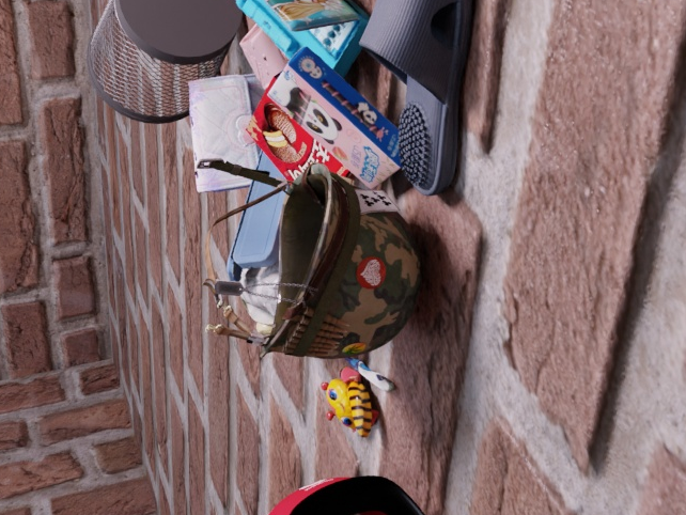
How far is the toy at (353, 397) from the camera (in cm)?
118.4
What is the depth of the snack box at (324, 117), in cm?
100.0
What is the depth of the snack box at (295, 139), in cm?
114.2
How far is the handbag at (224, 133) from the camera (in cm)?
136.5
